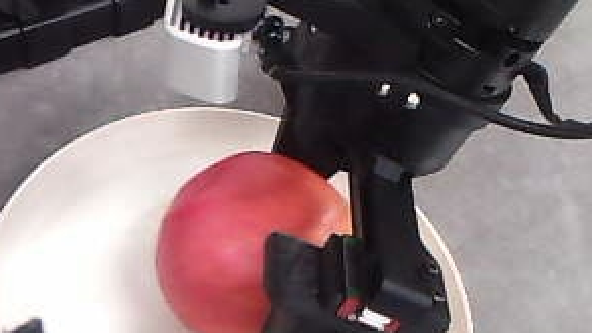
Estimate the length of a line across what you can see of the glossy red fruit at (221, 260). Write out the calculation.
True size ≈ 7.0 cm
Opposite edges: (177, 313), (301, 166)
Apparent size = √((301 - 177)² + (313 - 166)²) = 192 px
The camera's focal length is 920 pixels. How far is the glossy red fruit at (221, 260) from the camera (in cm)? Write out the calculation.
Depth = focal length · true size / apparent size = 920 · 7.0 / 192 = 33.5 cm
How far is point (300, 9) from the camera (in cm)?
27.7
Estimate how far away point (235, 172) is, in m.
0.341
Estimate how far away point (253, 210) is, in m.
0.329
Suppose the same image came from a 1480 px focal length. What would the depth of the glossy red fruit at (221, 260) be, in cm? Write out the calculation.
Depth = focal length · true size / apparent size = 1480 · 7.0 / 192 = 54.0 cm
